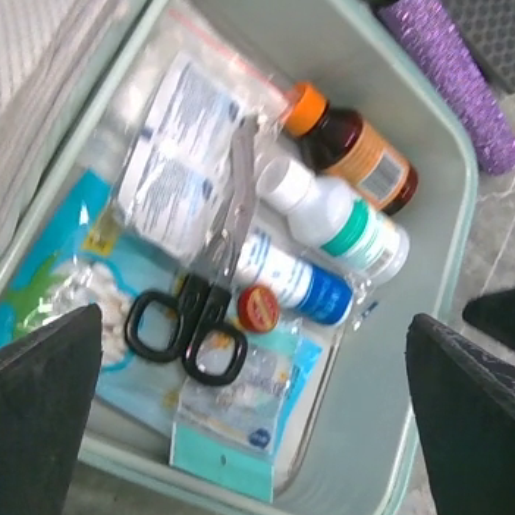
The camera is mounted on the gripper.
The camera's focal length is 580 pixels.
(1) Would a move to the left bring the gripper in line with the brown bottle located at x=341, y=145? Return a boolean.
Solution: false
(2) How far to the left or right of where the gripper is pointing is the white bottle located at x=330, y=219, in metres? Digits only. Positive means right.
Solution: 0.036
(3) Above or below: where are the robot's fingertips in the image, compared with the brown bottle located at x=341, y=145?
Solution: below
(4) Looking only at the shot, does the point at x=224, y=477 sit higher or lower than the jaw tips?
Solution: lower
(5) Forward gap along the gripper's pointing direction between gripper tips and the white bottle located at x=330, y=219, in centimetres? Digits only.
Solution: 14.5
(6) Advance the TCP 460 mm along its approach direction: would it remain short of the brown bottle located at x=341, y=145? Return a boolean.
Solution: false
